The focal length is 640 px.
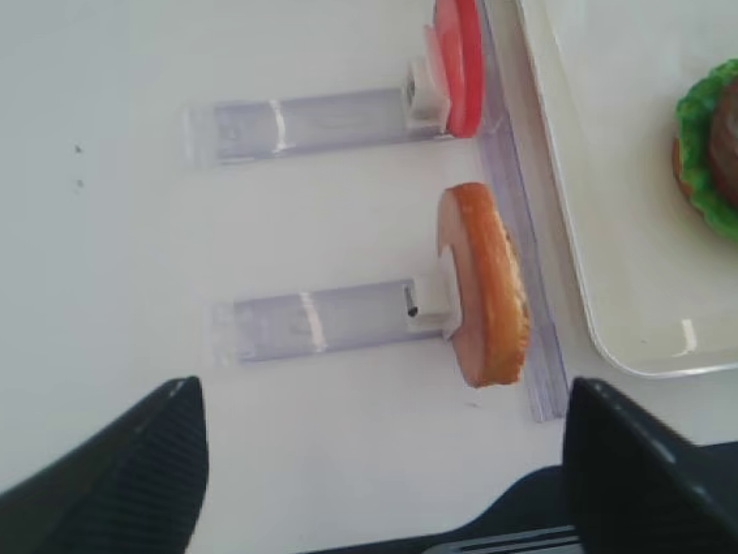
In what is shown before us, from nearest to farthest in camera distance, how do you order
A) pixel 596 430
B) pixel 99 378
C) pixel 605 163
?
1. pixel 596 430
2. pixel 99 378
3. pixel 605 163

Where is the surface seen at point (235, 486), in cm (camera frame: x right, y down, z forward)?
(-6.7, 10.5, 32.8)

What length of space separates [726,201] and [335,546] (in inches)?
10.71

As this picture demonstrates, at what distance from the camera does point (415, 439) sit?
1.097ft

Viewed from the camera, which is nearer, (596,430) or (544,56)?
(596,430)

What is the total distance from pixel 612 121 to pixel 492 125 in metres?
0.073

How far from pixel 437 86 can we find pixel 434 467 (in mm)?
196

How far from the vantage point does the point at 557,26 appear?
39.1cm

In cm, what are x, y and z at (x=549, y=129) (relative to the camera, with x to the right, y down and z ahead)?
(10.3, -8.4, 36.2)

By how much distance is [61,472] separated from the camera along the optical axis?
8.5cm

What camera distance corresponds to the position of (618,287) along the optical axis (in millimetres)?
356

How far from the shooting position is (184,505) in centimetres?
11.0

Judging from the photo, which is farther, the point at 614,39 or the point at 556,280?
the point at 614,39

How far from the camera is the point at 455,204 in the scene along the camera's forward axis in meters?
0.273

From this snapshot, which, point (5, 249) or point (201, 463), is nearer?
point (201, 463)

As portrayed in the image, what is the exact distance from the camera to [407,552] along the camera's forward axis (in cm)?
32.2

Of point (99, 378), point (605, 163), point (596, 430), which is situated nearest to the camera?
point (596, 430)

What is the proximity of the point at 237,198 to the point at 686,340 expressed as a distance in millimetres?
260

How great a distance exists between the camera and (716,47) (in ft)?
1.279

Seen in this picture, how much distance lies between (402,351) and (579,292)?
102 millimetres

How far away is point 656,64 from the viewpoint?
38.6 cm

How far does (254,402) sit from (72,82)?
21.3 centimetres

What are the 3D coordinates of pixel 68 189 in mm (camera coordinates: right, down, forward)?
(-166, -48, 358)
